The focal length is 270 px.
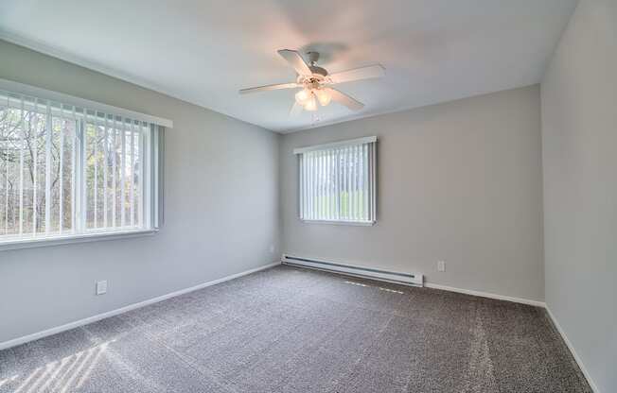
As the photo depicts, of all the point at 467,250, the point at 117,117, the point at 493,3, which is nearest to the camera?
the point at 493,3

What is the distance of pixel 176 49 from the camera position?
223cm

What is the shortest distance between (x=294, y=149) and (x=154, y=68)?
2.43 meters

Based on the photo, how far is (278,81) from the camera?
9.25 ft

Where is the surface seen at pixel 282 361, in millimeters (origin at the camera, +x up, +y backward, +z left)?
(-1155, -1908, 182)

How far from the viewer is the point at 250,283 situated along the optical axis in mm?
3645

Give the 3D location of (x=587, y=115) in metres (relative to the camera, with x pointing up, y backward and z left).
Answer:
(0.50, -1.69, -1.73)

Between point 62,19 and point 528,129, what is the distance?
13.6 feet

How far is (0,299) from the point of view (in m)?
2.04

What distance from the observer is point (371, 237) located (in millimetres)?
3896

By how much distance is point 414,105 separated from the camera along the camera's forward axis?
3.50 metres

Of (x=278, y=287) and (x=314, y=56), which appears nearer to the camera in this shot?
(x=314, y=56)

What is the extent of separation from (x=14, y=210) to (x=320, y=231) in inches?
134

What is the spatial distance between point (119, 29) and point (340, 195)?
3097 mm

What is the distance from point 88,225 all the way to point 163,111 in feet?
4.64

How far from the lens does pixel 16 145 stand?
212 cm

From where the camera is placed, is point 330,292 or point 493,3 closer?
point 493,3

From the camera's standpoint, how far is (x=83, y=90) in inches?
97.7

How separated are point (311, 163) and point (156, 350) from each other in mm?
3186

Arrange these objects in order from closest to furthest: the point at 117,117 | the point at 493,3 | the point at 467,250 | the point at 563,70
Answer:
the point at 493,3
the point at 563,70
the point at 117,117
the point at 467,250

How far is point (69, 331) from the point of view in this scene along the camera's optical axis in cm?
233

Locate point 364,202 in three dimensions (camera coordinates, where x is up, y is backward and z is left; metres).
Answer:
(-0.09, -3.92, -0.81)

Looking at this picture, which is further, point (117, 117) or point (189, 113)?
point (189, 113)
